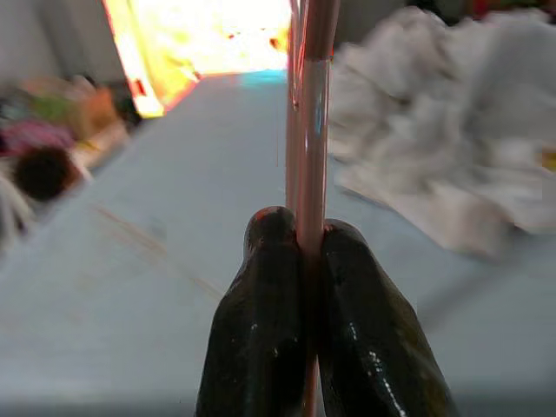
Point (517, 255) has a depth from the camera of 0.203 m.
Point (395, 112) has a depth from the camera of 0.278 m.
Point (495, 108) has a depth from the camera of 0.238 m.
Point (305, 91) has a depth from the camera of 0.074 m.
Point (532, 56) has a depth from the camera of 0.226 m.
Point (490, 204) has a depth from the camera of 0.212 m.
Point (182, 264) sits 0.228 m from the camera.
